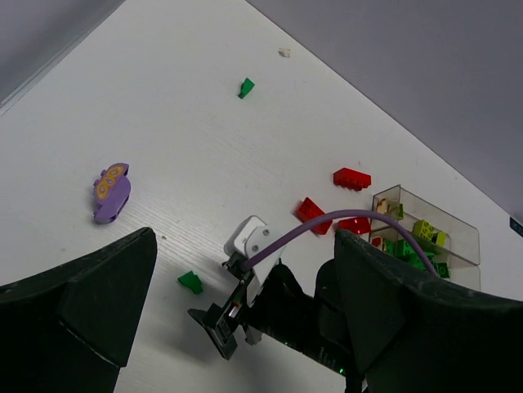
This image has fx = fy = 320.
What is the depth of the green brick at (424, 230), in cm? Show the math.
Real size ≈ 3.8 cm
Edge pixels: (414, 225), (432, 234)
Size in pixels = √((432 − 414)² + (234 − 225)²) = 20 px
Distance from the camera = focal length × real size ÷ size in pixels = 320 × 3.8 ÷ 20 = 60.8 cm
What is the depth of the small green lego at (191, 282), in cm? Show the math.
Real size ≈ 3.3 cm
Edge pixels: (184, 274), (201, 292)
Size in pixels = √((201 − 184)² + (292 − 274)²) = 25 px
Distance from the camera = focal length × real size ÷ size in pixels = 320 × 3.3 ÷ 25 = 42.2 cm
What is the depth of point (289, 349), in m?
0.472
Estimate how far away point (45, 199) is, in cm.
39.5
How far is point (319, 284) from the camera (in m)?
0.265
